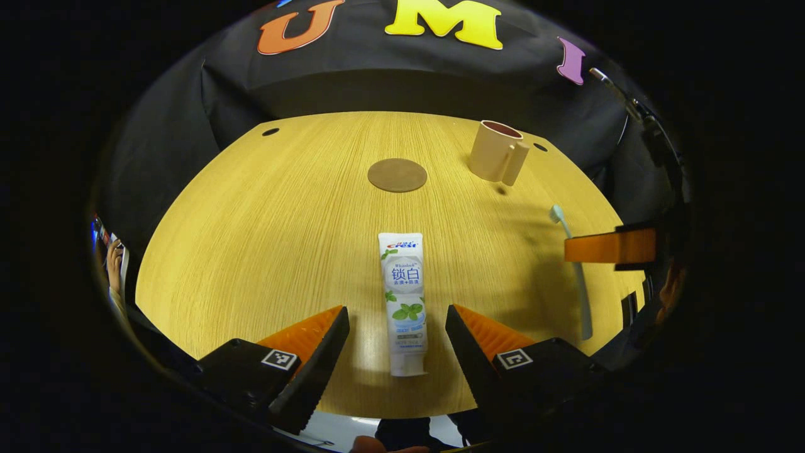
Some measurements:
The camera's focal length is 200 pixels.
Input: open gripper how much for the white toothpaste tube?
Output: 31 millimetres
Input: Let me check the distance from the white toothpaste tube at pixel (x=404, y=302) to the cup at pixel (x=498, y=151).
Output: 269 millimetres
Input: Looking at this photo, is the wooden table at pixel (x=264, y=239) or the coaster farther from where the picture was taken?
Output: the coaster
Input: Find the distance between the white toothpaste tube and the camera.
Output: 154 millimetres
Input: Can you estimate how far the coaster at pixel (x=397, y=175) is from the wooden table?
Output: 210 millimetres
